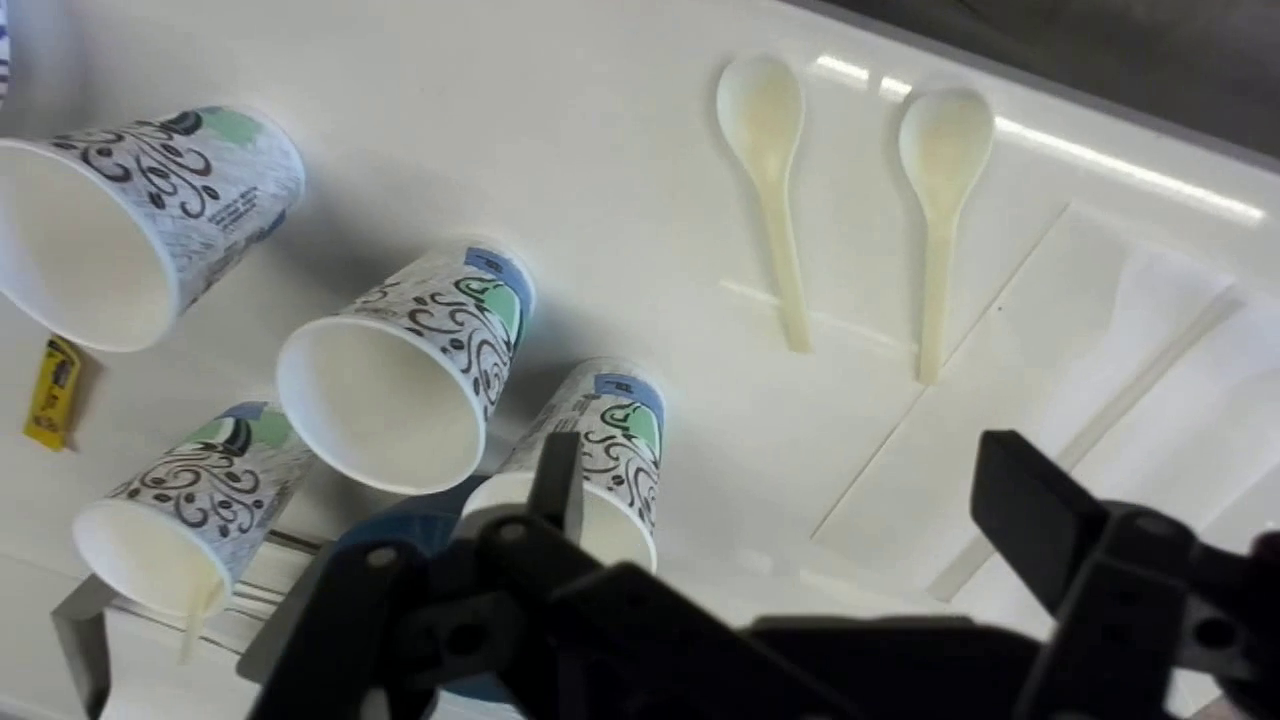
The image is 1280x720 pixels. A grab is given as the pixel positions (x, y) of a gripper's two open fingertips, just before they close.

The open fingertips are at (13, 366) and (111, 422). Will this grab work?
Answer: Yes

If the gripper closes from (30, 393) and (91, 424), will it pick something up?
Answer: Yes

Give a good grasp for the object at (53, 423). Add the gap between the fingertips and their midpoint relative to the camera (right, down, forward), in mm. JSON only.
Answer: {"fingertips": [[29, 382], [93, 416]], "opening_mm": 45, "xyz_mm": [-400, 24, 504]}

